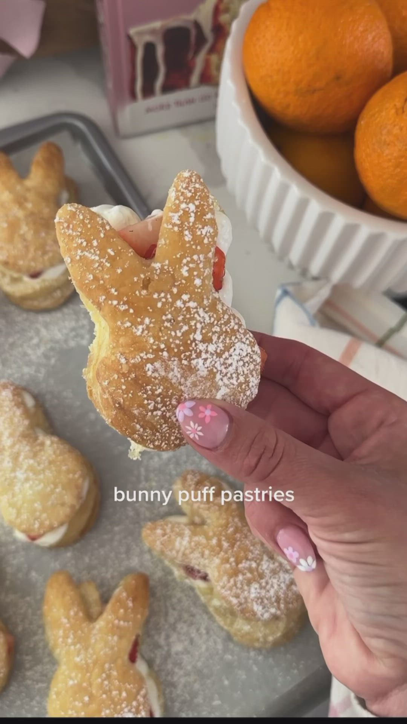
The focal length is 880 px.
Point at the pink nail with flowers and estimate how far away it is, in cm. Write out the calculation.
Position in the image: (203, 423)
Edges: (178, 405), (224, 437)
Size in the image = √((224 - 178)² + (437 - 405)²) = 56 px
Actual size ≈ 1.7 cm
Distance = focal length · actual size / size in the image = 880 · 1.7 / 56 = 26.7 cm
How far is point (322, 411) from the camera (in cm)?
36.8
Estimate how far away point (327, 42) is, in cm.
31.3
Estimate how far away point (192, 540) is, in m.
0.382
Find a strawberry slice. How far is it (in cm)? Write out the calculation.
Position in the image: (143, 236)
Edges: (132, 248), (161, 215)
Size in the image = √((161 - 132)² + (248 - 215)²) = 44 px
Actual size ≈ 1.4 cm
Distance = focal length · actual size / size in the image = 880 · 1.4 / 44 = 28.0 cm
